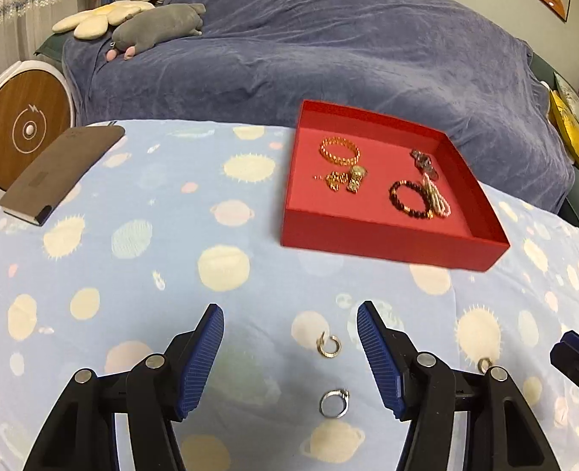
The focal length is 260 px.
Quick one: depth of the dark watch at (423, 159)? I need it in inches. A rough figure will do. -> 14in
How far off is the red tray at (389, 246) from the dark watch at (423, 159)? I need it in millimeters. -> 214mm
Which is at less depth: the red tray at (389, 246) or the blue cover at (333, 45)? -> The red tray
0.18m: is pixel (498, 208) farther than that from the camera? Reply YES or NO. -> YES
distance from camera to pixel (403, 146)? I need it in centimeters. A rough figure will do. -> 39cm
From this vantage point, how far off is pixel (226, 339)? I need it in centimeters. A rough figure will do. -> 18cm
